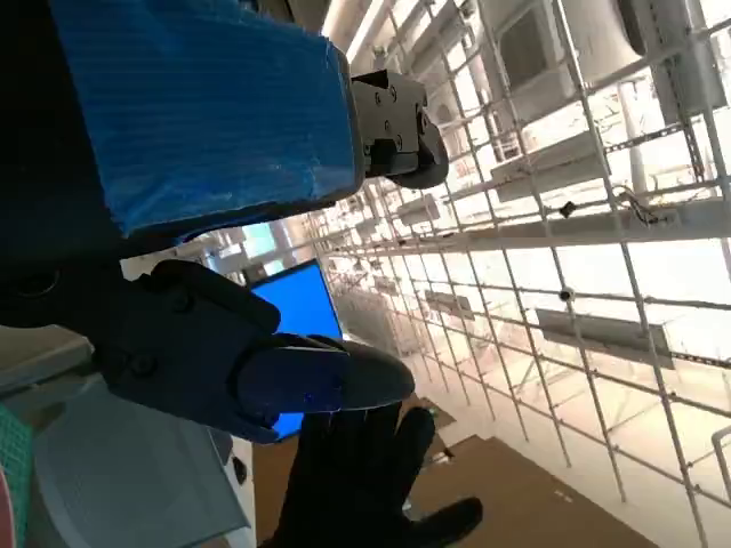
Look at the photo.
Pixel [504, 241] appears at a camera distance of 10.7ft.
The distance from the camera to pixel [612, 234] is 7.7ft.
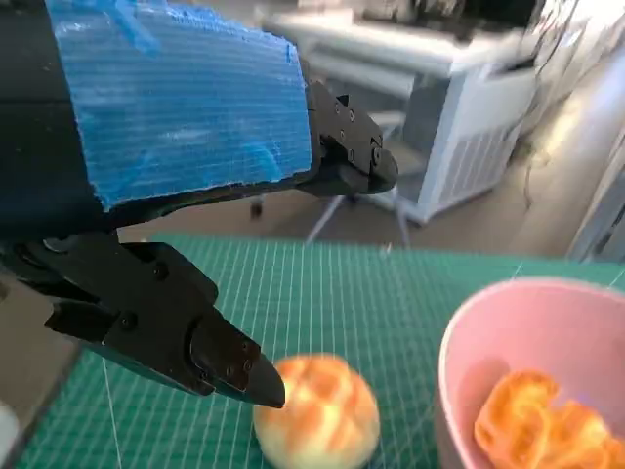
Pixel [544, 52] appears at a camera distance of 4.9ft.
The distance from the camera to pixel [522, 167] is 6.7ft.
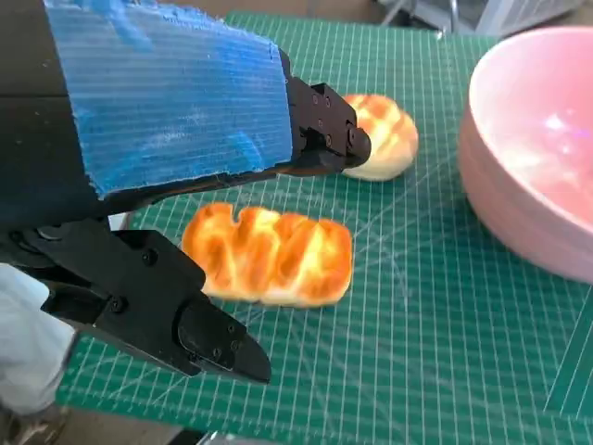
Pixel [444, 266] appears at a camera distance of 0.9ft.
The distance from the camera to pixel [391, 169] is 0.9ft.
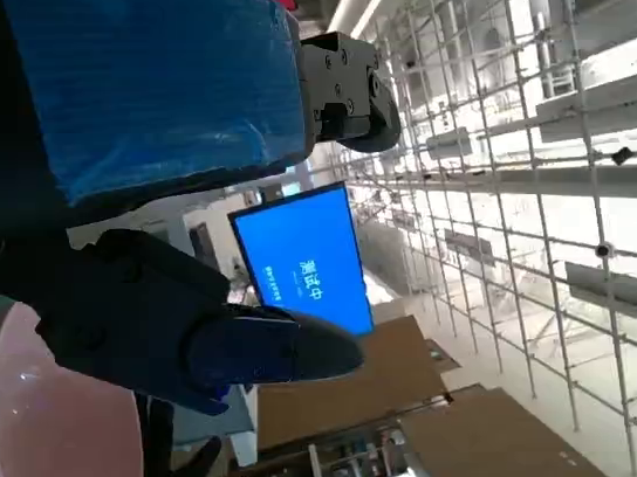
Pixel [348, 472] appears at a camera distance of 9.3ft.
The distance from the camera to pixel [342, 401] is 10.8ft.
